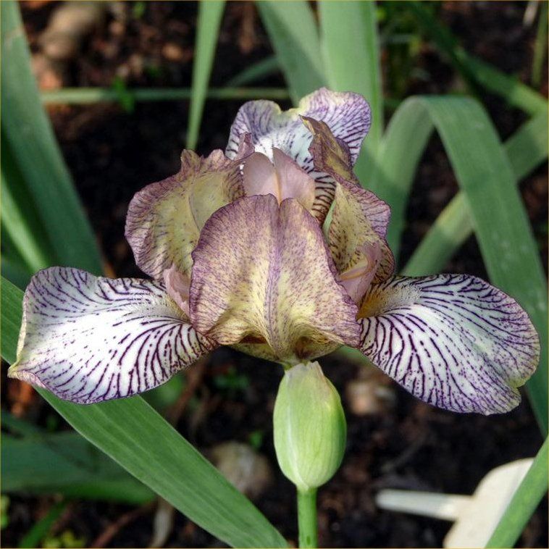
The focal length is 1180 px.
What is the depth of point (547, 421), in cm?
23.9
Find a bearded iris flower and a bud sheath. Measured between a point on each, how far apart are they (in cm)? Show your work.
Bearded iris flower: at (274, 277), depth ≈ 19.4 cm
Bud sheath: at (308, 427), depth ≈ 21.0 cm
Offset across the image ≈ 2.7 cm
Depth offset = 21.0 - 19.4 = 1.6 cm
Total distance = sqrt(offset across the image^2 + depth offset^2) = sqrt(2.7^2 + 1.6^2) = 3.1 cm
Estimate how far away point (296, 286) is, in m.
0.194
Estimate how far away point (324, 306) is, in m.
0.195
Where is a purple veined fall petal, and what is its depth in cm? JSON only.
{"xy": [101, 337], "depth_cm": 20.5}
